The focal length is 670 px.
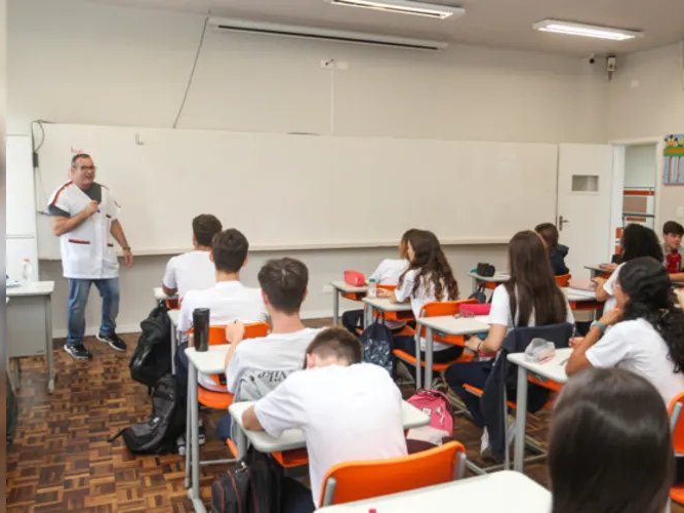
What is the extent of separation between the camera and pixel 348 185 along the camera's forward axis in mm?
6822

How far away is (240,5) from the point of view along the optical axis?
5976mm

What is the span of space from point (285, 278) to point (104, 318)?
3.65m

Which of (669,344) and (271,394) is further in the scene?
(669,344)

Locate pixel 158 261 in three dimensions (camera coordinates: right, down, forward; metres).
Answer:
(-1.68, 0.04, 6.36)

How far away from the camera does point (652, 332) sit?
2.21 meters

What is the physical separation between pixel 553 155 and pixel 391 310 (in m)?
4.38

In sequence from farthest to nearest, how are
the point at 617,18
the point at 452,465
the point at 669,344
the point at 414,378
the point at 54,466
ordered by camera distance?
the point at 617,18 → the point at 414,378 → the point at 54,466 → the point at 669,344 → the point at 452,465

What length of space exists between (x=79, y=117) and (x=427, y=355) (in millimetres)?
4056

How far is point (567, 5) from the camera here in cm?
572

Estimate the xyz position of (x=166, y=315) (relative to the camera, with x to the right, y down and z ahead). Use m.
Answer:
(-0.93, 0.32, 3.68)

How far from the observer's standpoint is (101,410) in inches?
159

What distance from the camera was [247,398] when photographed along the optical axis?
228cm

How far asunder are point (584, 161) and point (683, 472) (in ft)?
19.9

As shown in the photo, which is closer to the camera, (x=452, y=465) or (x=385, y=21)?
(x=452, y=465)

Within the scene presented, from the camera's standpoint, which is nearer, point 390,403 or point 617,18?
point 390,403

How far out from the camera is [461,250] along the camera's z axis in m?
7.45

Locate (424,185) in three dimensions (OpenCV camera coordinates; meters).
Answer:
(0.87, -0.76, 7.11)

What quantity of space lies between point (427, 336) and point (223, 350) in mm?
1193

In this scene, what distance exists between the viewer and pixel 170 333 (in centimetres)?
364

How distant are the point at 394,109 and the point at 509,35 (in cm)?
141

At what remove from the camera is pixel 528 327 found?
289cm

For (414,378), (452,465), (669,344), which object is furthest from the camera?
(414,378)
